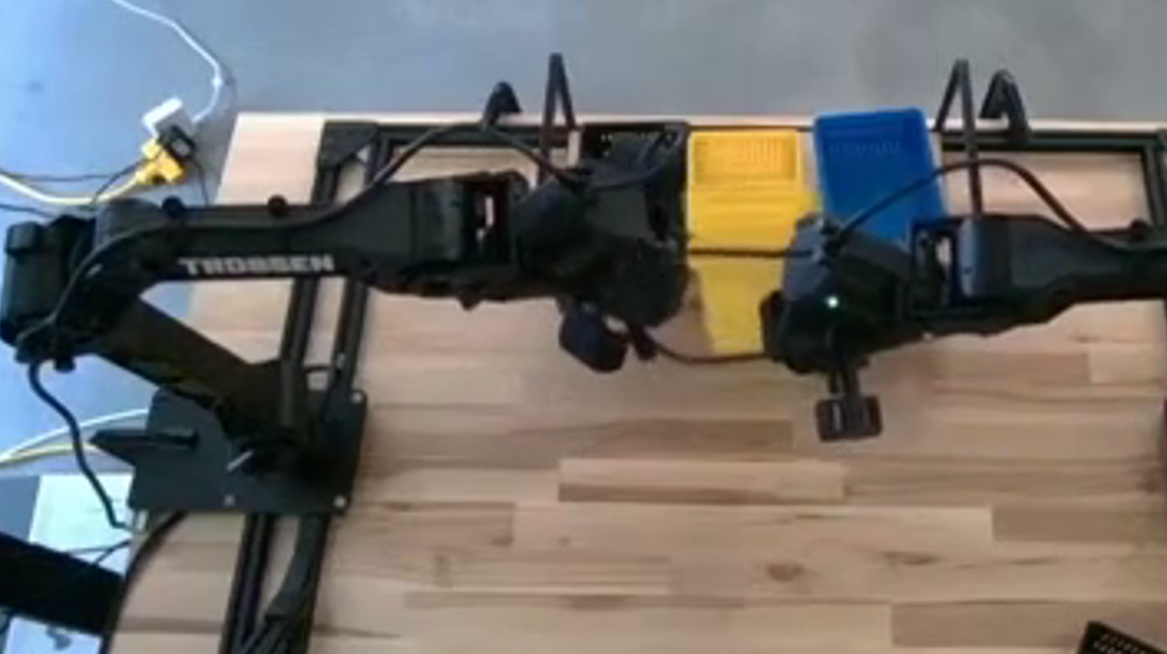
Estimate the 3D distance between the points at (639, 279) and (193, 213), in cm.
29.9
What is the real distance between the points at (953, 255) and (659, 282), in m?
0.215
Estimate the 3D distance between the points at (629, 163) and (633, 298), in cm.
10.7
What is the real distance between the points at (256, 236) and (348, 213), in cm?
5.8
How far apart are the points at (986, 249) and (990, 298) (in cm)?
3.4
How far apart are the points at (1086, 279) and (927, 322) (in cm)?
10.7
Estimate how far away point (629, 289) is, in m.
0.789
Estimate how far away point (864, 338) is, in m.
0.789
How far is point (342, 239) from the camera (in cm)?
68.5
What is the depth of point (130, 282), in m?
0.656
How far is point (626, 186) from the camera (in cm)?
72.7
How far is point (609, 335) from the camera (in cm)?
84.2
